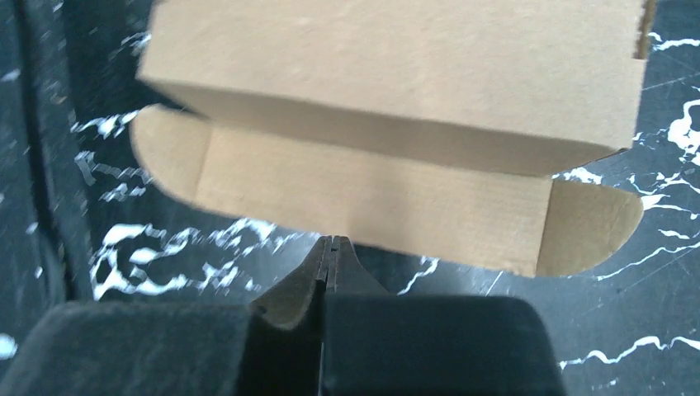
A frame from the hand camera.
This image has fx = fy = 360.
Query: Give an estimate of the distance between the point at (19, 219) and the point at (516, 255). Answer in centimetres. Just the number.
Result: 28.9
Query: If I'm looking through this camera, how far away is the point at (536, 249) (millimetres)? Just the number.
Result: 170
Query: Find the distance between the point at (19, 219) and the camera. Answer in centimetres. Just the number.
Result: 21.9
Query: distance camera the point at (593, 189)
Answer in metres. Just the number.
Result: 0.166
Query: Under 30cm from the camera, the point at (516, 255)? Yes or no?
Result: Yes.
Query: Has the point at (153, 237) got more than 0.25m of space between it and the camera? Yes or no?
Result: No.
